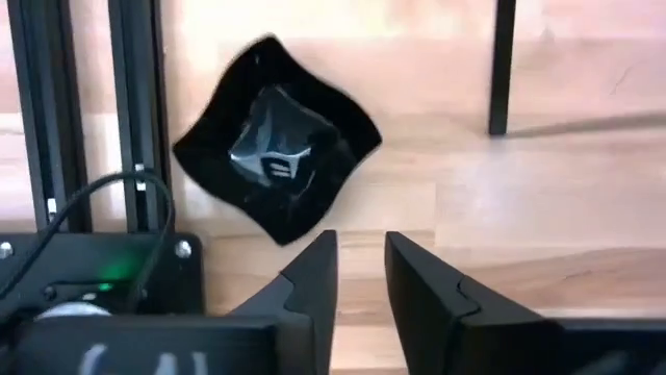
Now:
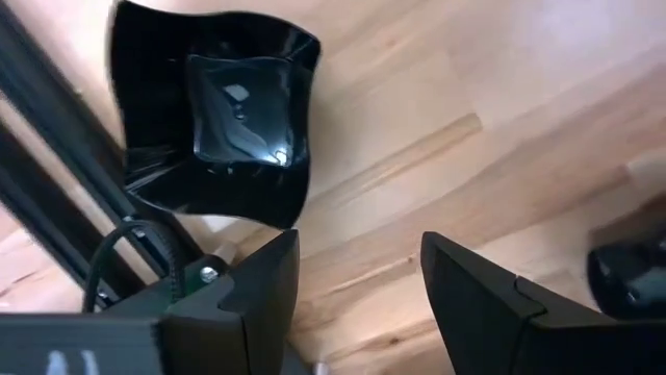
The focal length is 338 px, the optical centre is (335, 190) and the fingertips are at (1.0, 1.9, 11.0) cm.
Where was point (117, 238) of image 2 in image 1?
[115, 178]
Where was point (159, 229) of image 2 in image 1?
[165, 191]
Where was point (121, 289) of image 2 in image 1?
[78, 222]
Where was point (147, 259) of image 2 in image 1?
[128, 211]
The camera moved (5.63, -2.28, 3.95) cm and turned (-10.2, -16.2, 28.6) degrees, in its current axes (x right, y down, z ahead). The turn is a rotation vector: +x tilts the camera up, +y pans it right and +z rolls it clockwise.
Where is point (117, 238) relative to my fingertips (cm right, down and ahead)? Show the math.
Same point in image 1: (115, 178)
Lens distortion: small
Corrected for the turn = (115, 178) rotated by (10.2, 16.2, -28.6) degrees = (234, 197)
Shift in x = 234 - 117 = 117 px
Pixels from centre = 234 - 335 = -101 px
Depth = (focal length * move right - pixels from centre * move ahead) / shift = (338 * 5.63 - (-101) * 3.95) / 117 = (1902.94 - (-398.95)) / 117 = 2301.89 / 117 = 19.7 cm
Right of the camera: about -12.9 cm
Down from the camera: about 2.8 cm
From the fingertips = (right, down, depth) - fingertips = (-12.9, 2.8, 19.7) - (1.0, 1.9, 11.0) = (-13.9, 0.9, 8.7) cm
Between the fingers? no
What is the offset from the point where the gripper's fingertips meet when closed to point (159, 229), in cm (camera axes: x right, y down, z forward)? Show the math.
Same point in image 1: (165, 191)
Lens distortion: small
Corrected for the turn = (165, 191) rotated by (10.2, 16.2, -28.6) degrees = (274, 187)
Shift in x = 274 - 159 = 115 px
Pixels from centre = 274 - 335 = -61 px
Depth = (focal length * move right - pixels from centre * move ahead) / shift = (338 * 5.63 - (-61) * 3.95) / 115 = (1902.94 - (-240.95)) / 115 = 2143.89 / 115 = 18.6 cm
Right of the camera = (x - centre x) * depth / focal length = (159 - 335) * 18.6 / 338 = -9.7 cm
Down from the camera = (y - centre y) * depth / focal length = (229 - 190) * 18.6 / 338 = 2.1 cm
From the fingertips = (right, down, depth) - fingertips = (-9.7, 2.1, 18.6) - (1.0, 1.9, 11.0) = (-10.7, 0.2, 7.6) cm
Between the fingers? no
